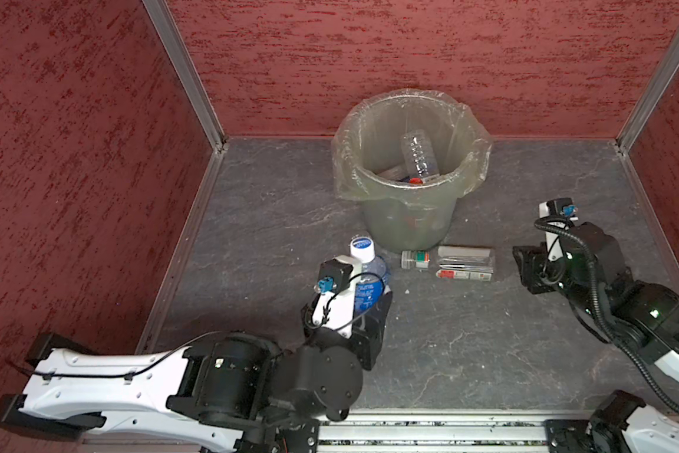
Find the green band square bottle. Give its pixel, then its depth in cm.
(452, 262), 99.0 cm
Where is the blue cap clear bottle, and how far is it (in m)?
(418, 159), 0.950 m
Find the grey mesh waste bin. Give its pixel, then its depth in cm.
(435, 152), 98.2 cm
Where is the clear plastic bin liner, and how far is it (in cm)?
(435, 152), 98.2 cm
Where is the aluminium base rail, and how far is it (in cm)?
(392, 446), 76.9 cm
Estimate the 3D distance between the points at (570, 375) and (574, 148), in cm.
63.4
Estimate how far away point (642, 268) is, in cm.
98.7
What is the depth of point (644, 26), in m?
0.993
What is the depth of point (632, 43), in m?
1.027
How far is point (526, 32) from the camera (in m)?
0.996
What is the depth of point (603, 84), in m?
1.119
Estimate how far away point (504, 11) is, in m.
0.956
